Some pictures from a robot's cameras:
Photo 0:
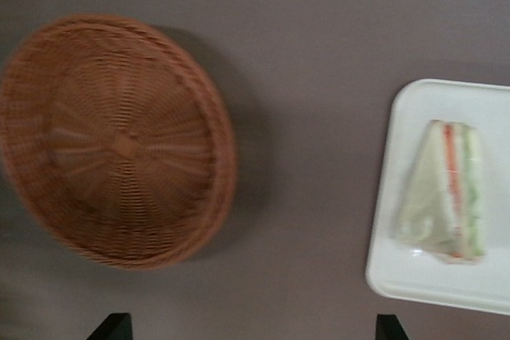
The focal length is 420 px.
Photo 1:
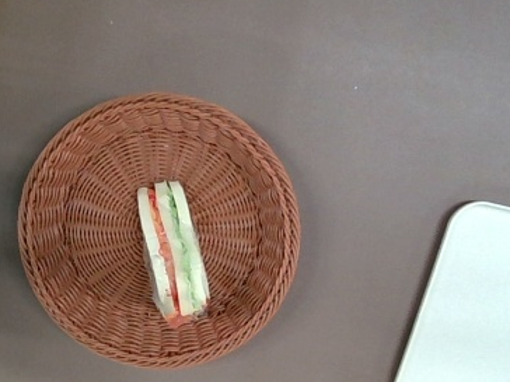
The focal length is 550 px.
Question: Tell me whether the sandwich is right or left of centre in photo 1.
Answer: left

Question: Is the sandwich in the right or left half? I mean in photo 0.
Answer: right

